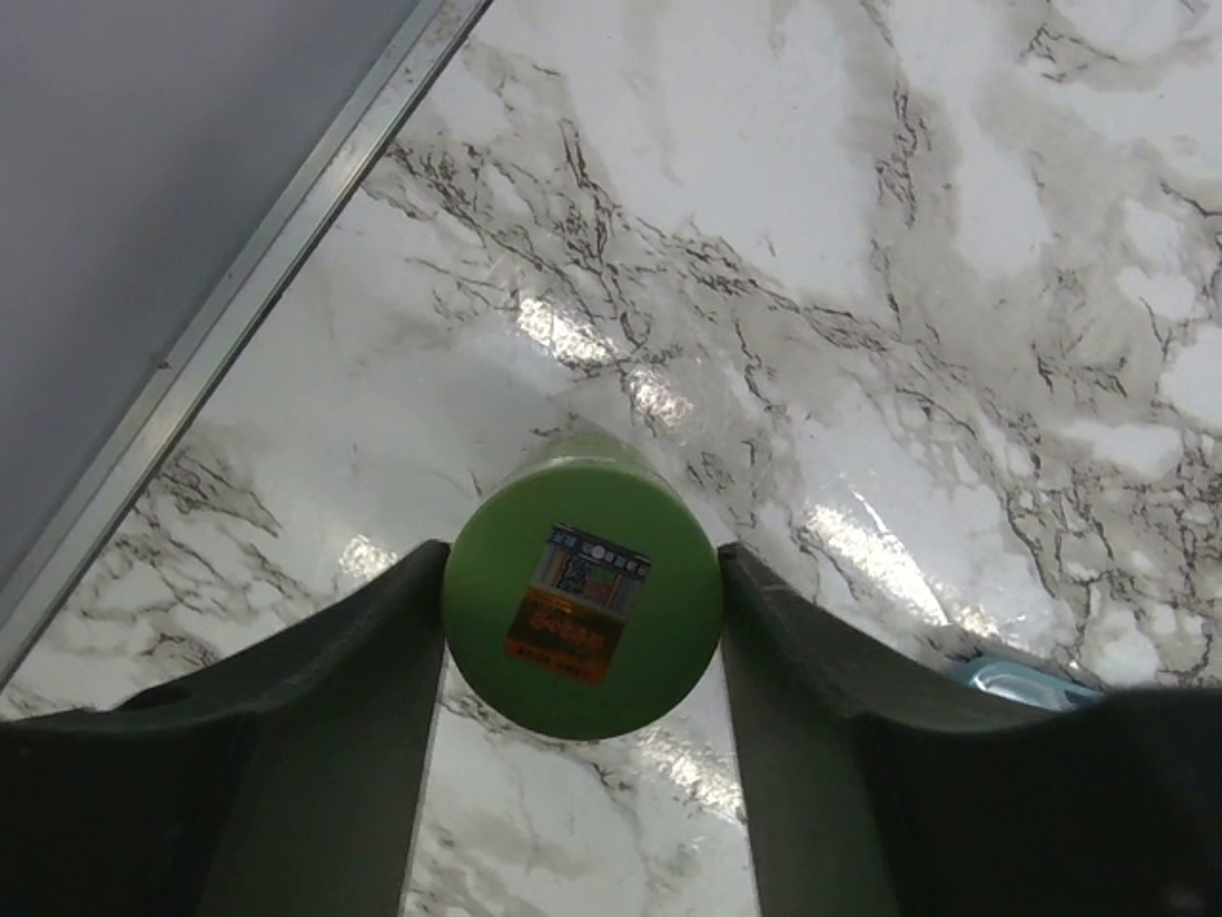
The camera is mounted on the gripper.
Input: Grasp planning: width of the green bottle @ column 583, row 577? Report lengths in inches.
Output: About 1.9 in.
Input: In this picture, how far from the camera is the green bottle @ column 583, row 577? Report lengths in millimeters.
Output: The camera is 130 mm from the green bottle @ column 583, row 577.
